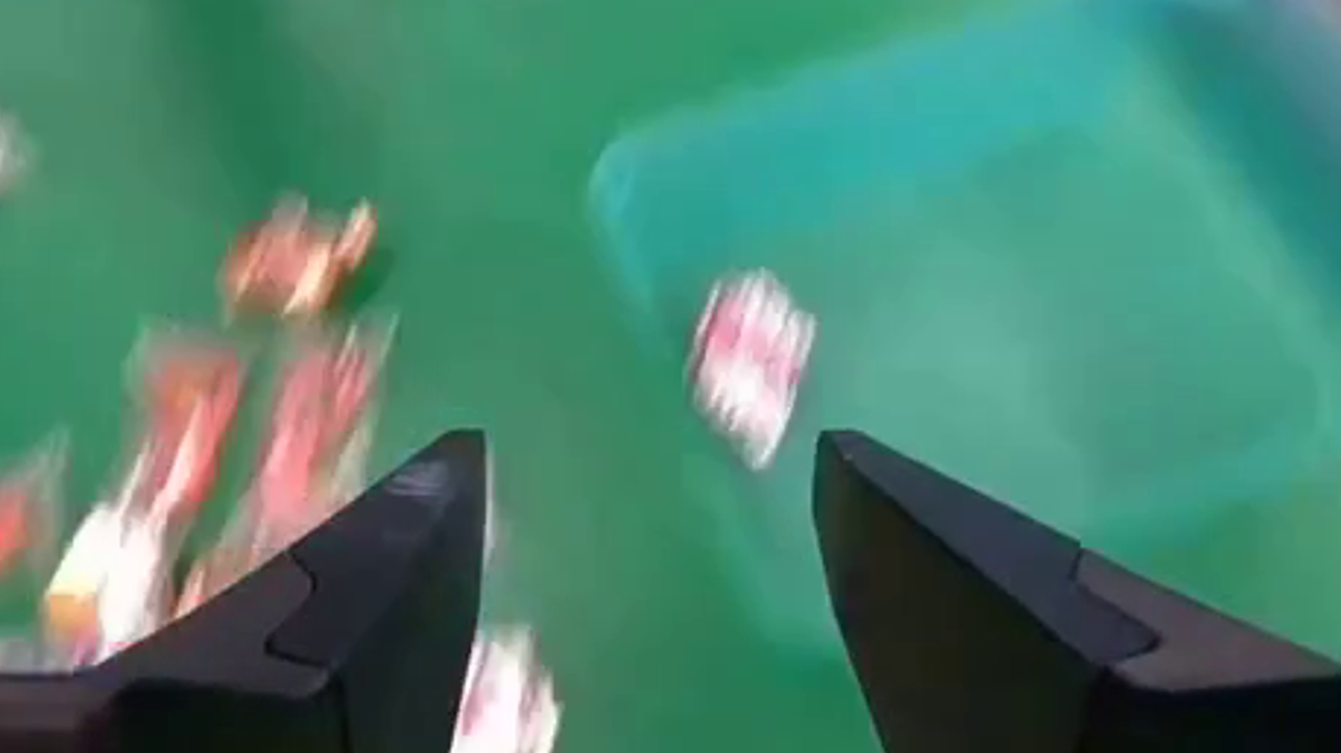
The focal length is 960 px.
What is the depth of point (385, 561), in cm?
7.3
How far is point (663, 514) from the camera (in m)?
0.261
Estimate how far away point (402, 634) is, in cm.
7.0
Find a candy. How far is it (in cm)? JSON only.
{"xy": [753, 335], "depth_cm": 26.9}
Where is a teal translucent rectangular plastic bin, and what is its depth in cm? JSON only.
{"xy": [1125, 227], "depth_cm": 27.5}
